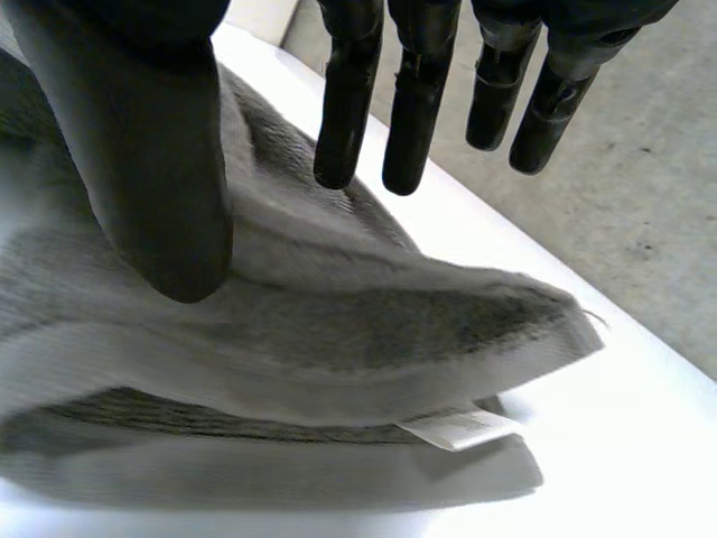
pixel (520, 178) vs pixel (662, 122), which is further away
pixel (520, 178)

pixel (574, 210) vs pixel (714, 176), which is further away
pixel (574, 210)

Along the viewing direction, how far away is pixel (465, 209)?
59.4 centimeters

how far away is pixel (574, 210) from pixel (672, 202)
10.9 centimeters

